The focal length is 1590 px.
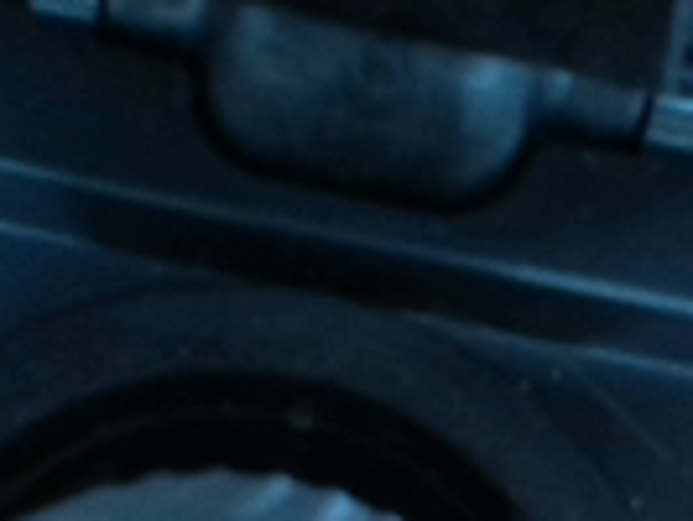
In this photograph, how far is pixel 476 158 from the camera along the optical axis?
106 mm

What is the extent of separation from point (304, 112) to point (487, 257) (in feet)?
0.051

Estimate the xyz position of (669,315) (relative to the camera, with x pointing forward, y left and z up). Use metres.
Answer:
(0.107, -0.022, -0.004)

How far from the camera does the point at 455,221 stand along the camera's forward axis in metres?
0.106

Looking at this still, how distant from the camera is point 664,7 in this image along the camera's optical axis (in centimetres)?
7.8

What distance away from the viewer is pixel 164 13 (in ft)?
0.353

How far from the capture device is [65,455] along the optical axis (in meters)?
0.107

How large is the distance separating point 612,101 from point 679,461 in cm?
2.6

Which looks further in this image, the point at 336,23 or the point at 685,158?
the point at 685,158

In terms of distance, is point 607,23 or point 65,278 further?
point 65,278

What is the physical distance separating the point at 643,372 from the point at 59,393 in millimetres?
41

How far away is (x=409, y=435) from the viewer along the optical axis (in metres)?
0.106

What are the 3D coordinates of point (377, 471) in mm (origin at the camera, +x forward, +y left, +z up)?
(109, -2, -14)

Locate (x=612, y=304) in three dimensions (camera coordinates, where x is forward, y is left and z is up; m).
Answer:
(0.107, -0.018, -0.003)

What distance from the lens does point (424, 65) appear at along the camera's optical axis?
0.102 metres

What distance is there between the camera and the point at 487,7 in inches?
3.08

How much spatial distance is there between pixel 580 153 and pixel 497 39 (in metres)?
0.031

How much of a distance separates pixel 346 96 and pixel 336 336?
0.052ft

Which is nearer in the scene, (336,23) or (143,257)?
(336,23)

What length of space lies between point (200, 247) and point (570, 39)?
4.0 centimetres

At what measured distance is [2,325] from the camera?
113mm
